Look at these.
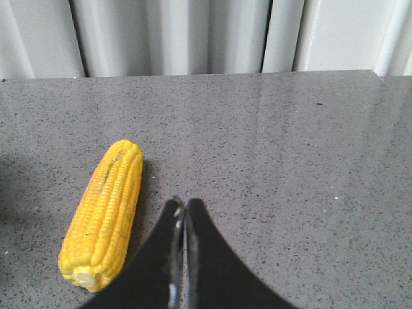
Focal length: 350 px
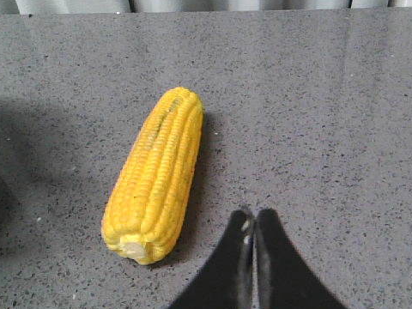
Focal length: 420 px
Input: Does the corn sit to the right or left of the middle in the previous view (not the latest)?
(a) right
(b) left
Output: b
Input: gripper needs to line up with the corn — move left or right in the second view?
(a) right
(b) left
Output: b
